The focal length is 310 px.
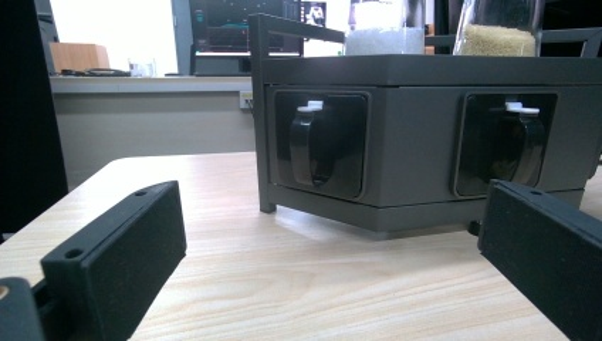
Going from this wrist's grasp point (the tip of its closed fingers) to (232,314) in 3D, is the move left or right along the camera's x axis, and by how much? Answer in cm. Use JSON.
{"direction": "left", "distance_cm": 4.4}

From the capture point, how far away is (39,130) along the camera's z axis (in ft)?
3.598

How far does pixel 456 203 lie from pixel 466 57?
10.1cm

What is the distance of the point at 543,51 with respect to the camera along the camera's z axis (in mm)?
1347

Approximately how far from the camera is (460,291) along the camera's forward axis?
0.171 metres

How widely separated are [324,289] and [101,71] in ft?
5.891

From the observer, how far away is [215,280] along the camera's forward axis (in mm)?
179

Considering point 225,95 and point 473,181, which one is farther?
point 225,95

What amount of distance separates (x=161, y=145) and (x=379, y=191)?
1.562 metres

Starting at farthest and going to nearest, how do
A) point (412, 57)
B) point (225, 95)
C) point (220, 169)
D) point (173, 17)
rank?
point (173, 17), point (225, 95), point (220, 169), point (412, 57)

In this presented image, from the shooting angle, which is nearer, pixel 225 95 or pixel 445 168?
pixel 445 168

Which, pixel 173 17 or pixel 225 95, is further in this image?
pixel 173 17

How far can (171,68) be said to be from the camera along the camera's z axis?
340.2cm

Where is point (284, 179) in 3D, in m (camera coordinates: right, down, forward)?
(-0.013, 0.007, 0.243)

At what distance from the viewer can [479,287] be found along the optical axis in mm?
175

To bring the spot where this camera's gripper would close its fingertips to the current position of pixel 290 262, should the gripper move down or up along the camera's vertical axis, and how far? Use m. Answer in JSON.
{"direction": "down", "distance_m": 0.051}

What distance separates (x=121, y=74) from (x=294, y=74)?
5.342 feet

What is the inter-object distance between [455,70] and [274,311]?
179 mm

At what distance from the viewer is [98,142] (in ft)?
4.869

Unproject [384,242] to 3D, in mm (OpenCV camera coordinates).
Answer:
(60, 52, 225)

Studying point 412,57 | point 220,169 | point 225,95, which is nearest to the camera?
point 412,57

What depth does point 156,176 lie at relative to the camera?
0.371 metres

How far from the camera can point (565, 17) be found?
4.161 feet

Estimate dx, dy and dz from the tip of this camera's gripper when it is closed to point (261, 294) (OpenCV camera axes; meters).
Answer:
(-0.031, 0.060, 0.054)

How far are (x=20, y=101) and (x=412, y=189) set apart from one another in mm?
1373

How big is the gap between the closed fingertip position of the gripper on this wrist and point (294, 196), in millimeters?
132

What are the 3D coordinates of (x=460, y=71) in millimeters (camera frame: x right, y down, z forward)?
(102, -63, 195)
